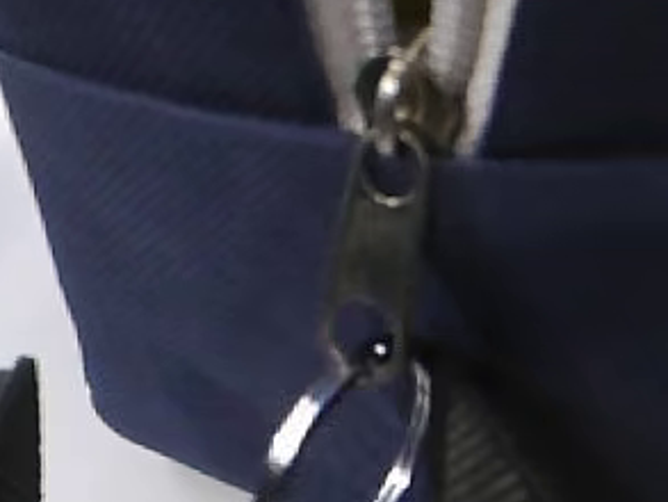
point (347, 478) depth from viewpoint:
15.8 cm.
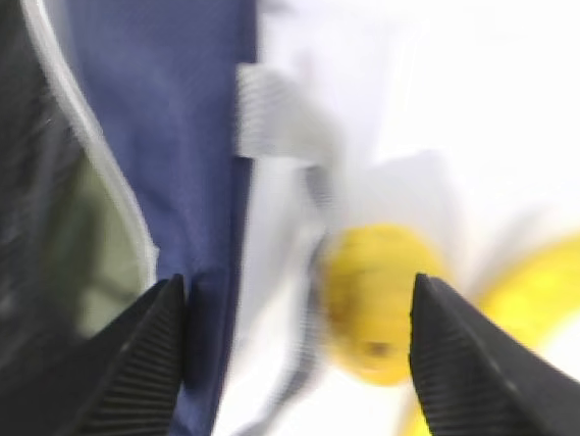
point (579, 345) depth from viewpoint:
23.3 cm.
